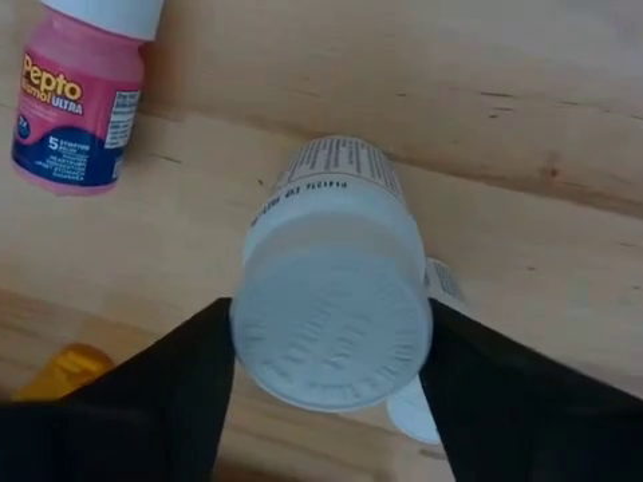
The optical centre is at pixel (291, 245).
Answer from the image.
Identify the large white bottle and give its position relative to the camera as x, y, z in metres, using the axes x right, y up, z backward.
[0.007, -0.009, -0.087]
